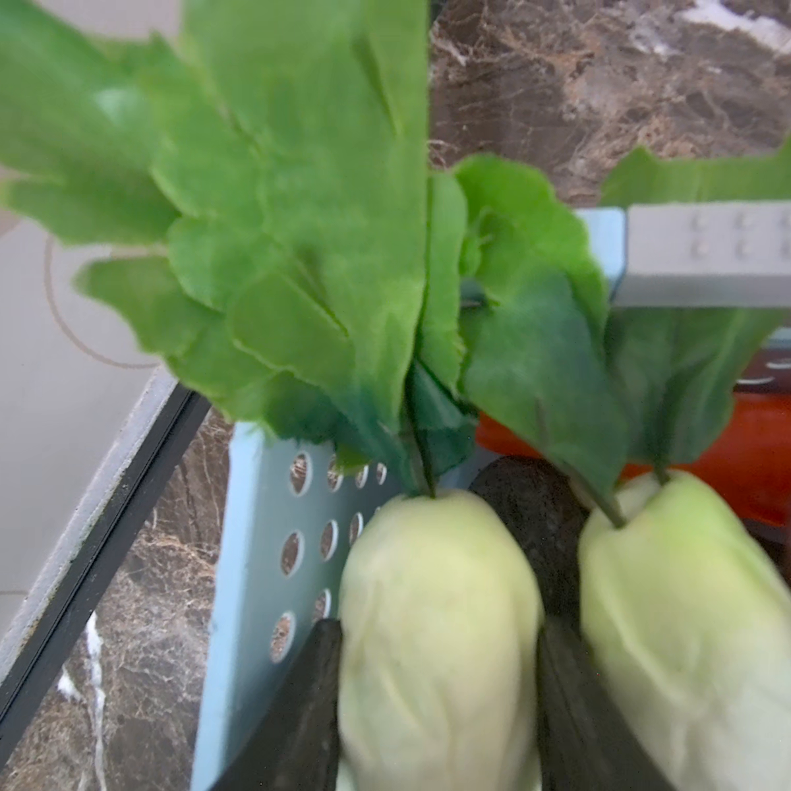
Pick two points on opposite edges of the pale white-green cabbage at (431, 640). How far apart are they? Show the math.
Real size: about 3.5 cm
Edge pixels: (343, 640), (535, 641)
Apparent size = sqrt((535 - 343)^2 + (641 - 640)^2) = 192 px
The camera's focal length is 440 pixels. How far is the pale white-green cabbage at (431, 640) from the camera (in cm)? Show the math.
Distance from the camera = focal length * real size / apparent size = 440 * 3.5 / 192 = 8.0 cm
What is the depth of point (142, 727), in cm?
16.5
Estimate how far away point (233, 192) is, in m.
0.058
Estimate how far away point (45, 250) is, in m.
0.161
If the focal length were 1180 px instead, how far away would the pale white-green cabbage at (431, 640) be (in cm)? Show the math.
Distance from the camera = focal length * real size / apparent size = 1180 * 3.5 / 192 = 21.5 cm
